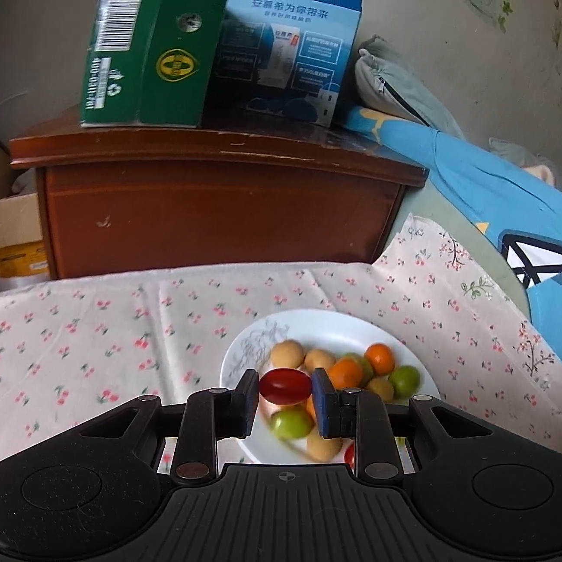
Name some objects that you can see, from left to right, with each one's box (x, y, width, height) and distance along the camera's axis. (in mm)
1. brown wooden cabinet: [11, 109, 416, 169]; 327 mm
2. green cardboard box: [81, 0, 144, 127]; 201 mm
3. blue cardboard box: [209, 0, 152, 126]; 434 mm
4. white plate: [220, 310, 219, 162]; 335 mm
5. green fruit: [270, 406, 44, 33]; 223 mm
6. light brown fruit: [270, 340, 35, 29]; 273 mm
7. light brown fruit: [304, 348, 32, 25]; 275 mm
8. light brown fruit: [307, 428, 36, 35]; 212 mm
9. orange fruit: [327, 358, 36, 32]; 250 mm
10. green fruit: [343, 353, 32, 35]; 273 mm
11. orange fruit: [364, 343, 31, 33]; 288 mm
12. green fruit: [388, 366, 33, 33]; 274 mm

